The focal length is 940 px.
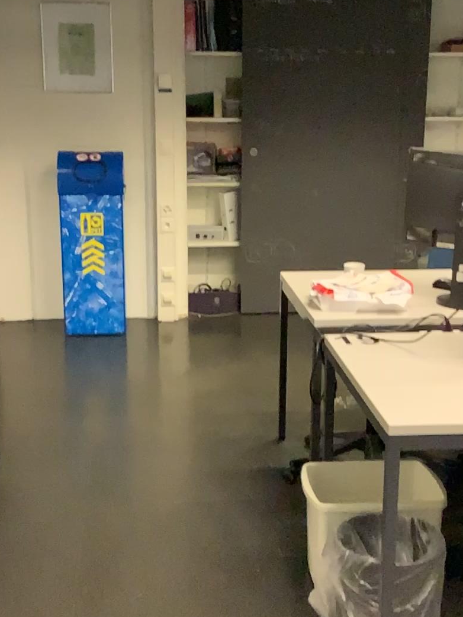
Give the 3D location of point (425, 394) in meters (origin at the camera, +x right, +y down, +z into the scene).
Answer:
(0.51, 0.22, 2.45)

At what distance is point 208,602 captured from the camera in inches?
110

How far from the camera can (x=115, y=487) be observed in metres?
3.61

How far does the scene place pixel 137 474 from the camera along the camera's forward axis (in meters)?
3.74

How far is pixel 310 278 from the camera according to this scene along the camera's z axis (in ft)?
12.1

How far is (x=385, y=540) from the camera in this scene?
2.58m

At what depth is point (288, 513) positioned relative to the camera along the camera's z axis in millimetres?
3401

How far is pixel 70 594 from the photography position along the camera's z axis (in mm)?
2853

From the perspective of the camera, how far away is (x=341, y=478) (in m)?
2.91

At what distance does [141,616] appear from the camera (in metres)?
2.73
